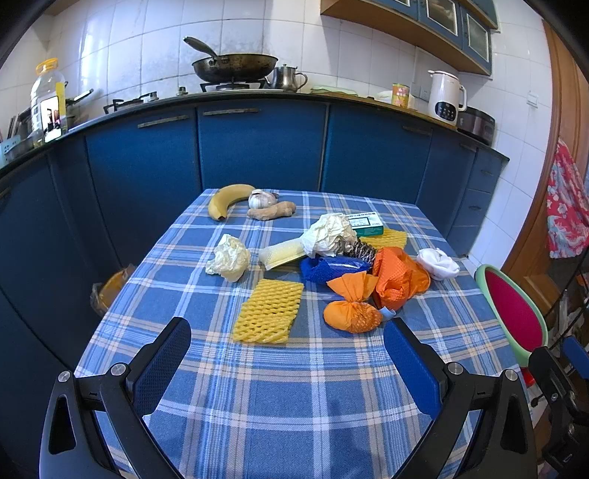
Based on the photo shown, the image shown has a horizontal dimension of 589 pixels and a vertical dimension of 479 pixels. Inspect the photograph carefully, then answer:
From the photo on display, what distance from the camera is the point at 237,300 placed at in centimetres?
25.8

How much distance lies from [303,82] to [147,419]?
1.161m

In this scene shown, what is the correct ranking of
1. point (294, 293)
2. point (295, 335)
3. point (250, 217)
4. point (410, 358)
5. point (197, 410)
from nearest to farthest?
point (410, 358)
point (197, 410)
point (295, 335)
point (294, 293)
point (250, 217)

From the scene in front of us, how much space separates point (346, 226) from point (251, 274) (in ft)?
0.454

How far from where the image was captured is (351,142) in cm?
68.9

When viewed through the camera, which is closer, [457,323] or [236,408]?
[236,408]

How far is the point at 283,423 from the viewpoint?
5.67 inches

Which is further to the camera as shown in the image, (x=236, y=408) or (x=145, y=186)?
(x=145, y=186)

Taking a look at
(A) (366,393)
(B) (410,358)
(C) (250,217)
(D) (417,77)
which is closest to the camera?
(B) (410,358)

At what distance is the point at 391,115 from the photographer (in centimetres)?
66.0

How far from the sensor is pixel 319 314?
249 millimetres

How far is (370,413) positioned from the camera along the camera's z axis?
151 mm

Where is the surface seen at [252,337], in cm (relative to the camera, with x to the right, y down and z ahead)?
(-4.1, 9.4, 20.6)

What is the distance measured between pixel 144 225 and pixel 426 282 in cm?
78.8

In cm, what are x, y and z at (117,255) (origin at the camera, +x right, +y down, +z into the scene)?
(-66.5, 5.0, 67.3)

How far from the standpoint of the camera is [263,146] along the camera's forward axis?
632mm

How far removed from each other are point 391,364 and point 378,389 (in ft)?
0.112

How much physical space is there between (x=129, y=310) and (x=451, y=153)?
118.0 centimetres

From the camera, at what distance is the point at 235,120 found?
569 mm

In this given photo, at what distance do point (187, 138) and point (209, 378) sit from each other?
0.607 m

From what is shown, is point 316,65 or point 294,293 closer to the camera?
point 294,293

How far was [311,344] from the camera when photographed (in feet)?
0.704

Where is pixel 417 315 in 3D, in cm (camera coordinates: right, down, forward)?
(15.6, 9.4, 24.9)
